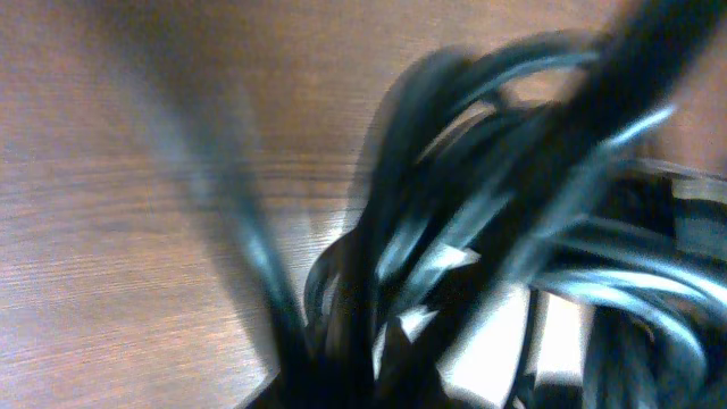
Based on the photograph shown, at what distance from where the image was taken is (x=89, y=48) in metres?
0.16

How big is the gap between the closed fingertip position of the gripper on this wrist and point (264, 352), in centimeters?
18.0

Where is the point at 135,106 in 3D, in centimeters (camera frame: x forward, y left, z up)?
(17.1, 10.7, 4.6)

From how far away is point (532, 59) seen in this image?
269 mm

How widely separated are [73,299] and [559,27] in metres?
0.35

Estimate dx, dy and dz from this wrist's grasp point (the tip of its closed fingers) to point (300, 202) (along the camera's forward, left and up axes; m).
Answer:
(0.129, 0.038, 0.035)

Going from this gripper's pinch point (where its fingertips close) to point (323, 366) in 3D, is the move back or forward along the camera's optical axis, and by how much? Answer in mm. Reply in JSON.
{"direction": "back", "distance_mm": 28}

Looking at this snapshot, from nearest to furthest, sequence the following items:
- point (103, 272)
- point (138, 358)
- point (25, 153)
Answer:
1. point (25, 153)
2. point (103, 272)
3. point (138, 358)

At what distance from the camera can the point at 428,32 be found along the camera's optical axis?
0.23 meters

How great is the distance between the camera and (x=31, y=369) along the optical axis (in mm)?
188

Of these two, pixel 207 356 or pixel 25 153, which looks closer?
pixel 25 153

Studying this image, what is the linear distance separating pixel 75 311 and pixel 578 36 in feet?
1.24

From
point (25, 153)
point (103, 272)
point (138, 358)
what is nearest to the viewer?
point (25, 153)

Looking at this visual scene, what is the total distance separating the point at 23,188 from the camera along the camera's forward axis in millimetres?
162

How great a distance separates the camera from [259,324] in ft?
0.79

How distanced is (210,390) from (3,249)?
14.0cm

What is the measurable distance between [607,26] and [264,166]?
0.29m

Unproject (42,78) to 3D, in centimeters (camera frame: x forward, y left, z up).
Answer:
(15.3, 13.5, 5.3)

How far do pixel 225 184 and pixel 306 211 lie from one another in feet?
0.17

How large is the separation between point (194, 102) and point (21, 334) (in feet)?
0.47

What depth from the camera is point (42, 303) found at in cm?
18.0

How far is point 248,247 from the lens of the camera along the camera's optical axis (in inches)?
8.62

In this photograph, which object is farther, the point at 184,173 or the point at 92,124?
the point at 184,173

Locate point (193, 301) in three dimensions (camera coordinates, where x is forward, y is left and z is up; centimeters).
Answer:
(21.5, 10.0, -5.6)

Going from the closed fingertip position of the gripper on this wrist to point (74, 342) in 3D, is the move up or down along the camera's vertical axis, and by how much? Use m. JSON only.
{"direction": "down", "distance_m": 0.039}

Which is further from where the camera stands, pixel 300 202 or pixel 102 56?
pixel 300 202

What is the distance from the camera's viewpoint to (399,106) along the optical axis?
0.23m
